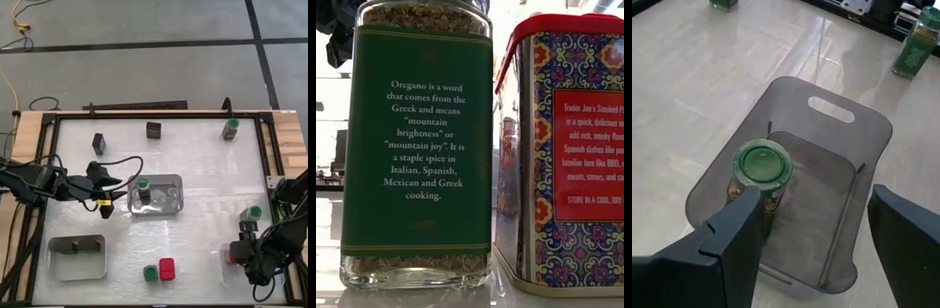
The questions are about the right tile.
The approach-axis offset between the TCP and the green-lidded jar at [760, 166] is 0.095 m.
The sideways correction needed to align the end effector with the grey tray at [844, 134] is 0.055 m right.
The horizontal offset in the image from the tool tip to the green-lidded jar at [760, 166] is 0.031 m left.
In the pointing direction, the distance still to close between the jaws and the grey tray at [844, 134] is 0.233 m.
